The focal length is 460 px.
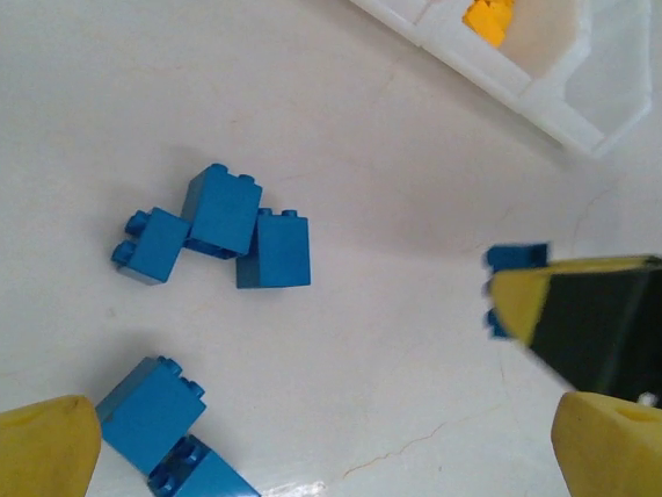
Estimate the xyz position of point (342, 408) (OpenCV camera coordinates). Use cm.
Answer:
(0.7, 10.3, 29.4)

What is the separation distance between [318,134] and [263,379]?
16.1 centimetres

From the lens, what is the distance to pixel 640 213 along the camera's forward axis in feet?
1.89

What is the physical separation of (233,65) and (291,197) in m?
0.09

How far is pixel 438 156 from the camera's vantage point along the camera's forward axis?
37.2 cm

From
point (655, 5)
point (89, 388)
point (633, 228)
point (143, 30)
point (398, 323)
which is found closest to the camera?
point (89, 388)

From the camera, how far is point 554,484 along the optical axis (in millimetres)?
413

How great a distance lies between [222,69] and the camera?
0.27m

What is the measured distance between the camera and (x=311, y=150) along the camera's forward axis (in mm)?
302

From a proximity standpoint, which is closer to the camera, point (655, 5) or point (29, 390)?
point (29, 390)

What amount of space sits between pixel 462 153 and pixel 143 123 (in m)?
0.26

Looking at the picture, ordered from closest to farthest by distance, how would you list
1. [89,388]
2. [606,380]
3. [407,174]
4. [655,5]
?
1. [606,380]
2. [89,388]
3. [407,174]
4. [655,5]

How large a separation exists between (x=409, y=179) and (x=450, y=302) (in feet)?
0.33

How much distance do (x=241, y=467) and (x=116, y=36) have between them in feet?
0.80

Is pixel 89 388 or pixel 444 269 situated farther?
pixel 444 269

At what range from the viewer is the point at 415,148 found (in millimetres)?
358

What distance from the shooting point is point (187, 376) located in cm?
24.0

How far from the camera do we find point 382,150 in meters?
0.34

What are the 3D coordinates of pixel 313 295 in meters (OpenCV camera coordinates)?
(-0.011, 0.030, 0.291)

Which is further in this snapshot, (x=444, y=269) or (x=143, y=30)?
(x=444, y=269)

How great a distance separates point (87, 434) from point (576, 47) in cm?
41.9

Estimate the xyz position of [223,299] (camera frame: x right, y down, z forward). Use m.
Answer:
(-0.061, 0.028, 0.256)

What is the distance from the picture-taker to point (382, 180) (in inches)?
13.18
